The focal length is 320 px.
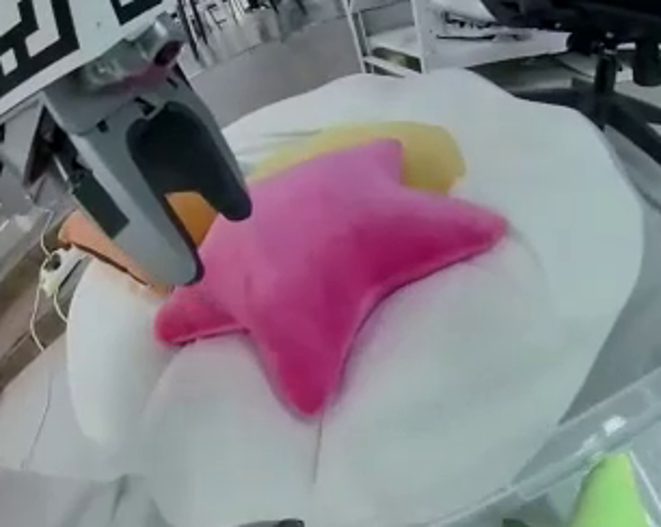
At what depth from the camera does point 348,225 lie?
292 mm

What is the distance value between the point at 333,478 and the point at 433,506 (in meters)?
0.082

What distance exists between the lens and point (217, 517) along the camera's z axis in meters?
0.240

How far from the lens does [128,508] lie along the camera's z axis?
33.4 cm

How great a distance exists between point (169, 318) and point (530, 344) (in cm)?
37.2

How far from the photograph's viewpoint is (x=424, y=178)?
43.3cm

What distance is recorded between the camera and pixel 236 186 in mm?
250

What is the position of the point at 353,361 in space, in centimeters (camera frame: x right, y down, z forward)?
(1.8, 8.4, 27.5)

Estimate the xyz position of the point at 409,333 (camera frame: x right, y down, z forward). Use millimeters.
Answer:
(63, 56, 257)

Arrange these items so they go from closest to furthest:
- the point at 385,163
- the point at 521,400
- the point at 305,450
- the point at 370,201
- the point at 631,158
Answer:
the point at 521,400
the point at 305,450
the point at 370,201
the point at 385,163
the point at 631,158

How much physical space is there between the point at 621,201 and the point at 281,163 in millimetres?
539

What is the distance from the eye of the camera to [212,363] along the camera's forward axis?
1.153 ft

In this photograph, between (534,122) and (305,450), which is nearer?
(305,450)

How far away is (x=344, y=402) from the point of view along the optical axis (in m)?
0.250

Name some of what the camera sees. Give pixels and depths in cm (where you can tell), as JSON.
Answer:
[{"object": "green star pillow", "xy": [614, 504]}, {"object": "pink star pillow", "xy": [333, 266], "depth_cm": 28.2}]

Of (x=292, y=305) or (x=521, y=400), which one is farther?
(x=292, y=305)

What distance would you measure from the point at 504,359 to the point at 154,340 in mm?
426

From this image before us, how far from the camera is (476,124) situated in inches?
18.11
